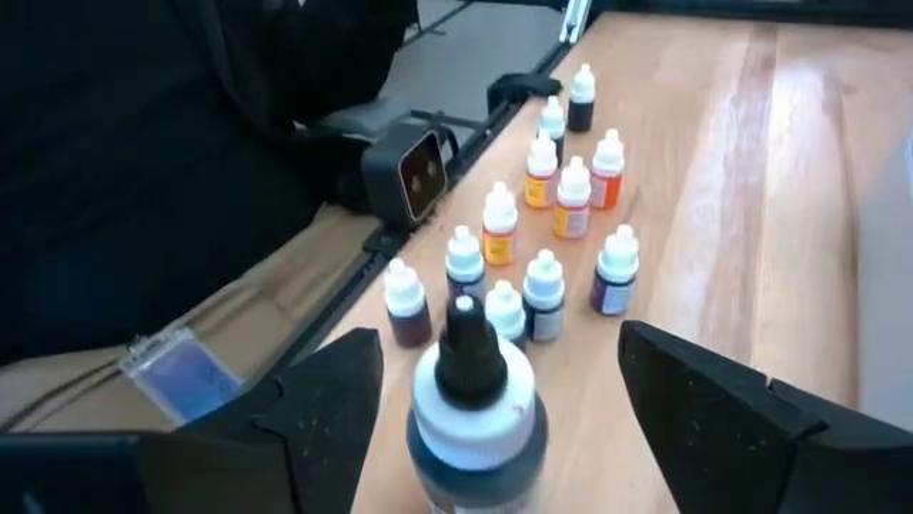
For the food coloring bottle at (x=619, y=261), the width is 0.017 metres.
